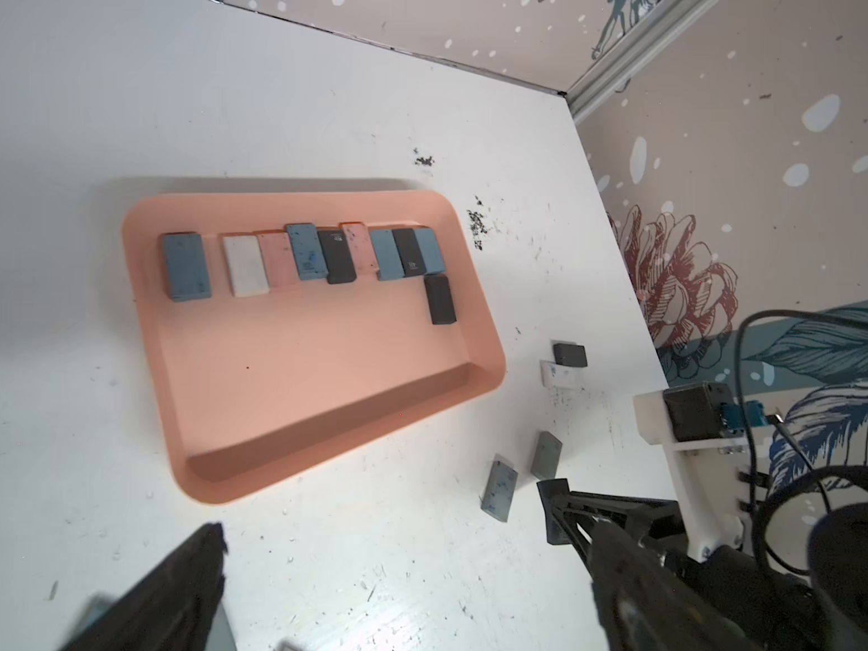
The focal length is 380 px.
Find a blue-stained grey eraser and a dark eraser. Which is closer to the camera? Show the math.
Blue-stained grey eraser: pixel (182, 247), depth: about 26.7 cm
Dark eraser: pixel (438, 291), depth: about 37.1 cm
Comparison: 26.7 < 37.1
Answer: blue-stained grey eraser
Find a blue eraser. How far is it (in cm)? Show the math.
Position in the image: (312, 268)
Opposite edges: (299, 224), (315, 279)
Span in pixels = sqrt((315 - 299)^2 + (279 - 224)^2) = 57 px
True span: about 4.7 cm
Distance from the camera = focal length * true span / span in pixels = 380 * 4.7 / 57 = 31.3 cm
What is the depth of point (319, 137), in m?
0.364
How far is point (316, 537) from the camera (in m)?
0.271
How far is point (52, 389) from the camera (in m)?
0.223
